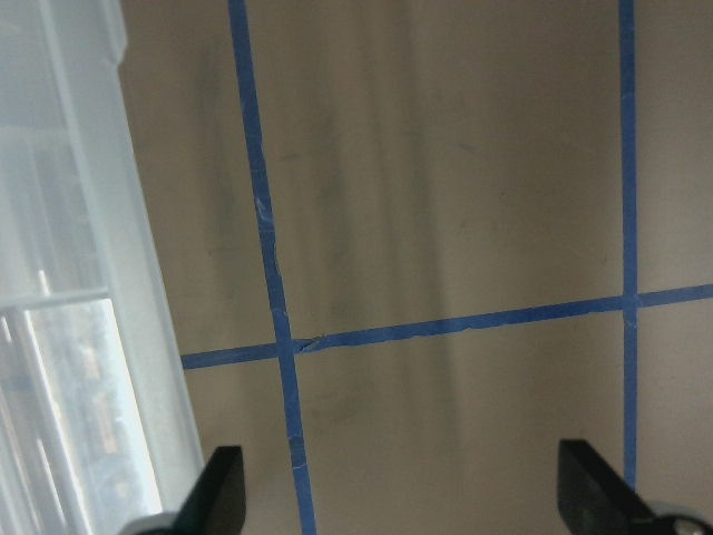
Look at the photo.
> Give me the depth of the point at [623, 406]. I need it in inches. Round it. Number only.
15
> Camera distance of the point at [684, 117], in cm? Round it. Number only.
33
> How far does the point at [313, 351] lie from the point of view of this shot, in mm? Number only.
337
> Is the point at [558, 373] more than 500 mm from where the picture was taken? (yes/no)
no
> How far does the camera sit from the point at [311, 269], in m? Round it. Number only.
0.33
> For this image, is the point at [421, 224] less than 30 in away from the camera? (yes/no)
yes
